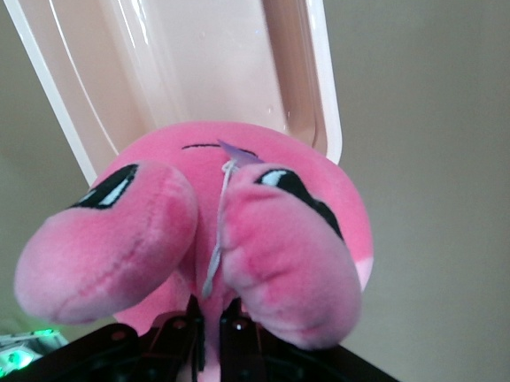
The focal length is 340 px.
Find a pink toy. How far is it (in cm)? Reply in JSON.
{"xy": [250, 216], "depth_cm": 10.4}
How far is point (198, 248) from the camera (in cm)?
13.2
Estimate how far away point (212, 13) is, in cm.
38.0
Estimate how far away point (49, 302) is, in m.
0.090
